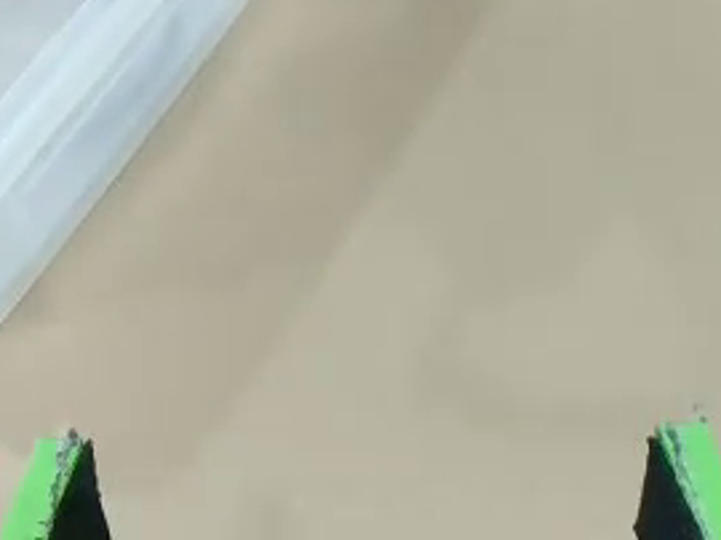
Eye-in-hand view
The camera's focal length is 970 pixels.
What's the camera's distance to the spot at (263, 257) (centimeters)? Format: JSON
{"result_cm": 42.5}

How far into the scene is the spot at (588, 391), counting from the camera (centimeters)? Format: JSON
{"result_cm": 39.3}

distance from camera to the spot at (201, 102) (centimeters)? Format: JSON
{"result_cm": 46.3}

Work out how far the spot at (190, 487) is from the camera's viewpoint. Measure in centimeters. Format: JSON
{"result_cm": 38.3}

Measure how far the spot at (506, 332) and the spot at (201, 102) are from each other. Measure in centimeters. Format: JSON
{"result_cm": 18.5}

